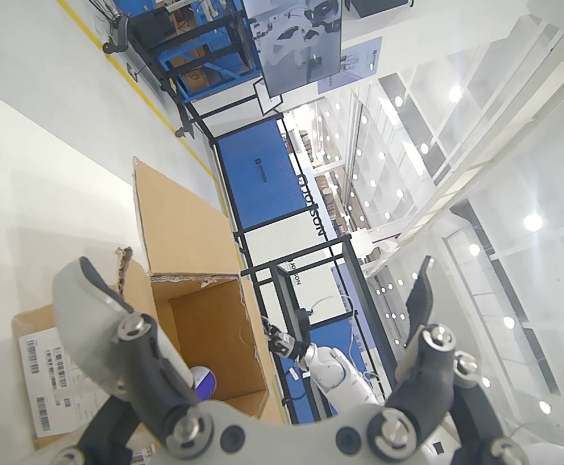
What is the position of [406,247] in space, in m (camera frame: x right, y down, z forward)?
(2.679, 0.313, 5.701)

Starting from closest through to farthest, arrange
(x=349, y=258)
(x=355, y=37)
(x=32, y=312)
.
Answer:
(x=32, y=312), (x=349, y=258), (x=355, y=37)

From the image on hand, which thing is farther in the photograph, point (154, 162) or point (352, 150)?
point (352, 150)

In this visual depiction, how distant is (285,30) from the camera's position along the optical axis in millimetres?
2371

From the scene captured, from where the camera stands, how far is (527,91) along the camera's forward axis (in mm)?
3924

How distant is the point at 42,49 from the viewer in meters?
1.35

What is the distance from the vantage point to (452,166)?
15.369 ft

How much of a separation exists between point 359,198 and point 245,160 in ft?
8.23

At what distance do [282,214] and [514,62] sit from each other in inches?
170.47

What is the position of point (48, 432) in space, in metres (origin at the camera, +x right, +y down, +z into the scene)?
(-0.213, 0.181, 0.225)

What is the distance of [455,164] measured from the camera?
4580 mm

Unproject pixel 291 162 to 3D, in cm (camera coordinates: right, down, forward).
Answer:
(13.2, -94.8, 375.5)

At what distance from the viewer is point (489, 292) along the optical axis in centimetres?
477.7

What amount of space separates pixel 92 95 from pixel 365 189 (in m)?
4.58

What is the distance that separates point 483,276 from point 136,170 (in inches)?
240.41

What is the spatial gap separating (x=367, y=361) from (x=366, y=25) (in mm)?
3955

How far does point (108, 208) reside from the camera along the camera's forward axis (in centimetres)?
47.2

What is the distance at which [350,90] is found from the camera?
4.33m

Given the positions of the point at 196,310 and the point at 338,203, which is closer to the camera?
the point at 196,310

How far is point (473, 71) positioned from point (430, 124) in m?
0.97

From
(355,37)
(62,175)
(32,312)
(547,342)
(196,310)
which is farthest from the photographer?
(547,342)

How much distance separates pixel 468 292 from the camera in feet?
16.20

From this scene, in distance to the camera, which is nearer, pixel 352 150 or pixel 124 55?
pixel 124 55
